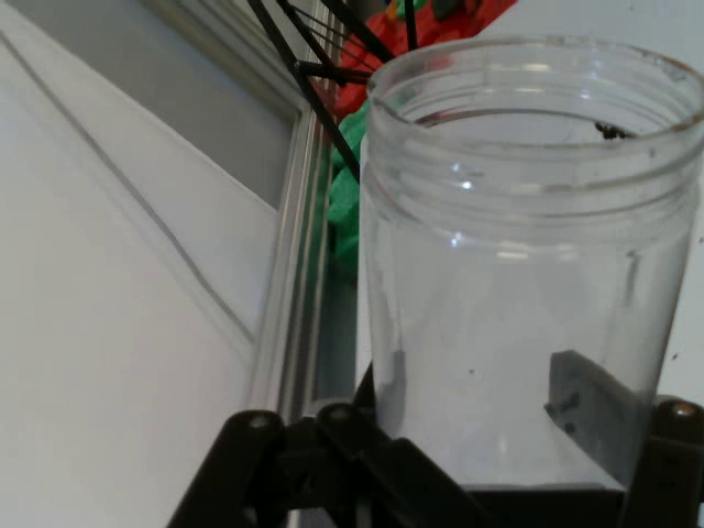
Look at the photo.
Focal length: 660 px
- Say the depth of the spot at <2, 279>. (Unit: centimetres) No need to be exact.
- About 64 cm from the camera.
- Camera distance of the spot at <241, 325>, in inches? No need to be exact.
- Approximately 33 in.
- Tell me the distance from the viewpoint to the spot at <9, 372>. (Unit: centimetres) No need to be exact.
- Estimated at 60 cm.
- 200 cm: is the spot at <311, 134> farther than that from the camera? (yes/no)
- No.
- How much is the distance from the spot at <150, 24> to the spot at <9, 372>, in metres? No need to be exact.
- Somewhere around 0.64 m.
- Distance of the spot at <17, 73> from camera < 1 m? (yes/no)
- Yes.
